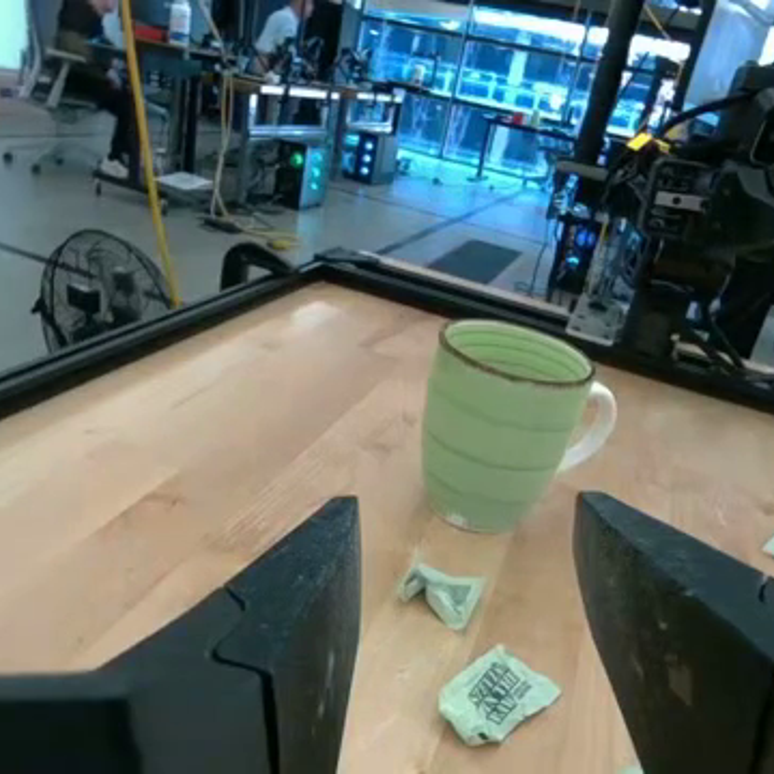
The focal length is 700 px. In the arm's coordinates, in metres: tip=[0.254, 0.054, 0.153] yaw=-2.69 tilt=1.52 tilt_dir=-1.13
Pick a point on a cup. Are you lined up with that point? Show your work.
Cup: pixel (510, 385)
Going straight down, the gripper lands: below the picture
Error right in the picture ≈ 0.058 m
Error up in the picture ≈ 0.230 m
Picture right, in the arm's axes = (cos(yaw), sin(yaw)) = (cos(-2.69), sin(-2.69)) = (-0.900, -0.436)
Picture up, in the arm's axes = (-sin(yaw), cos(yaw)) = (0.436, -0.900)
Move = error right * picture right + error up * picture up = 0.058 * (-0.900, -0.436) + 0.230 * (0.436, -0.900) = (0.048, -0.232) m
New position = tip + move = (0.254, 0.054) + (0.048, -0.232) = (0.302, -0.178) m
Distance to move = sqrt(0.048^2 + (-0.232)^2) = 0.237 m
Lined up (within 0.02 m)? 0.237 >= 0.02, so no
